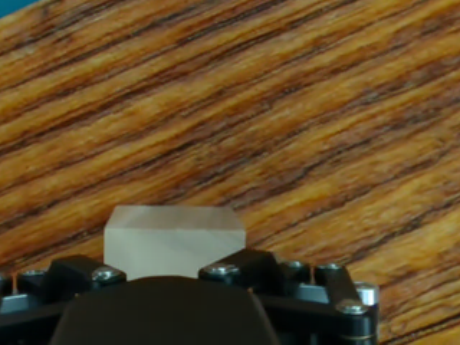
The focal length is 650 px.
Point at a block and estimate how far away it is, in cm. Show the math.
Location: (163, 239)
Edge pixels: (105, 242), (245, 242)
Apparent span = 245 − 105 = 140 px
Physical span ≈ 5.5 cm
Distance = focal length × physical span / apparent span = 650 × 5.5 / 140 = 25.5 cm
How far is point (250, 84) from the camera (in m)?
0.325
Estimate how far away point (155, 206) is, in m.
0.322
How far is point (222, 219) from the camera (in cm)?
27.8
